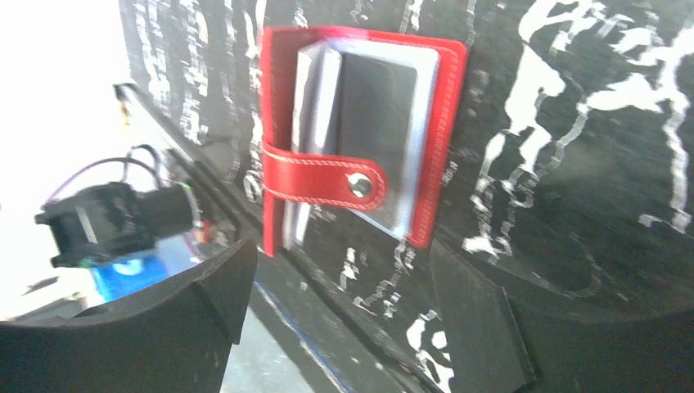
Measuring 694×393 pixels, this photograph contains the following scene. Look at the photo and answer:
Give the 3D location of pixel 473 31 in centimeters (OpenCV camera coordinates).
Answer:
(5.2, -7.0, 14.6)

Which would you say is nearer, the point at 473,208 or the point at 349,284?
the point at 473,208

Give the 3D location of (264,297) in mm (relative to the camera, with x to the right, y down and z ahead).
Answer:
(-91, 107, 388)

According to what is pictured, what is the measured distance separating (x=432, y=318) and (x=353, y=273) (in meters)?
0.068

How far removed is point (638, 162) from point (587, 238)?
3.3 centimetres

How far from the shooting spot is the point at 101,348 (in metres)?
0.055

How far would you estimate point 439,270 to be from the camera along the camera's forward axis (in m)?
0.135

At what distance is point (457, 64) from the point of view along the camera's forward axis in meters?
0.148

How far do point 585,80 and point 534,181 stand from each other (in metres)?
0.041

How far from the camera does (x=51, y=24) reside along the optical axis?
19.82 inches

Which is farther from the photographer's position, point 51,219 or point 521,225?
point 51,219

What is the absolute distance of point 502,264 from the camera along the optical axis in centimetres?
16.6

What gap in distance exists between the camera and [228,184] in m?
0.375

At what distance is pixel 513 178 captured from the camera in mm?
151

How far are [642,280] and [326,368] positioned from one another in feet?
0.881

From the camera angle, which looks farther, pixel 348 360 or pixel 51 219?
pixel 51 219

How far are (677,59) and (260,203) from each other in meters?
0.294

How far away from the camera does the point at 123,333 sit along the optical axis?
0.061 meters

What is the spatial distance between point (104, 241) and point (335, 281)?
0.818 feet

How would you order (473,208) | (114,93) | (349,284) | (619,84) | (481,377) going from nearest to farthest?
(481,377) < (619,84) < (473,208) < (349,284) < (114,93)

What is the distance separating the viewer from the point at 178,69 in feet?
1.282

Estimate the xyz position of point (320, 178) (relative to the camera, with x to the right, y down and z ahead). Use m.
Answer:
(-0.011, -0.009, 0.144)

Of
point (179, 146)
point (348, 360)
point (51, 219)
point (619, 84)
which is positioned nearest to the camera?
point (619, 84)

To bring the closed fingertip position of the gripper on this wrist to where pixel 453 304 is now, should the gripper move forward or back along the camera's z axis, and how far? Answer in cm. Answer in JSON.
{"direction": "back", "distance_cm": 3.1}

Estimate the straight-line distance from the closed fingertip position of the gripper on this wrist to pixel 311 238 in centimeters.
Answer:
13.8

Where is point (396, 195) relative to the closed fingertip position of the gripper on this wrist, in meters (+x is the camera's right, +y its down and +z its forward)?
(0.028, -0.022, 0.039)

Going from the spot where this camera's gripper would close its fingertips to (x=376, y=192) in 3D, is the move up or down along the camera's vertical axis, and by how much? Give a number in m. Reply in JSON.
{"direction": "up", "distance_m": 0.022}
